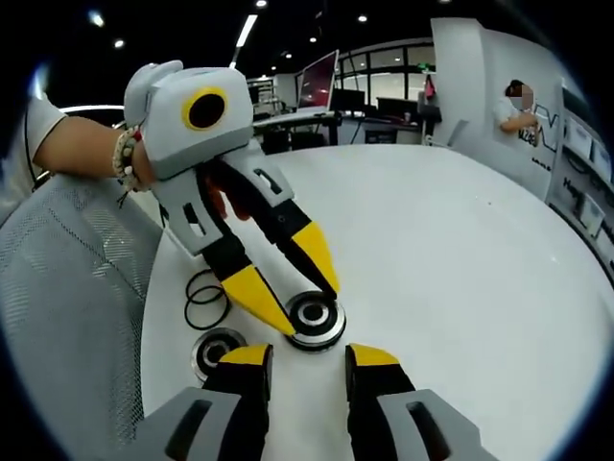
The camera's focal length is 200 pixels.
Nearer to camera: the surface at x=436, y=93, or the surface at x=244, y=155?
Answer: The surface at x=244, y=155.
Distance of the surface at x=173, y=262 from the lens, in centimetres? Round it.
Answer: 20 centimetres.
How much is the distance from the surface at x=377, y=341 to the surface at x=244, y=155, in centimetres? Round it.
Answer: 16 centimetres.
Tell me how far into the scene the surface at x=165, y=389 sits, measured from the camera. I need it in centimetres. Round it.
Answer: 9 centimetres.
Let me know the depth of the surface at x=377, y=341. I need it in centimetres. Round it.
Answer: 13 centimetres.
